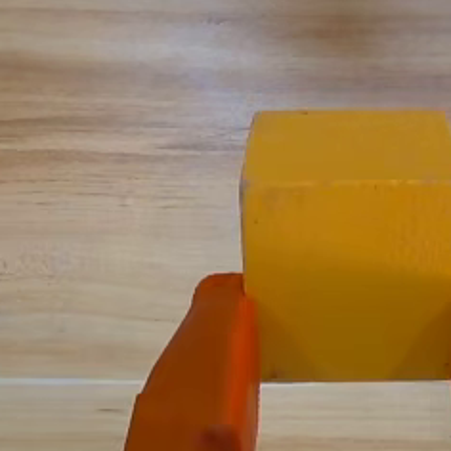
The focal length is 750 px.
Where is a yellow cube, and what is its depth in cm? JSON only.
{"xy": [354, 193], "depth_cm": 12.5}
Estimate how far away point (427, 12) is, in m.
0.229
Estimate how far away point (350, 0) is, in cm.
22.8
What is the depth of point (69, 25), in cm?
23.0
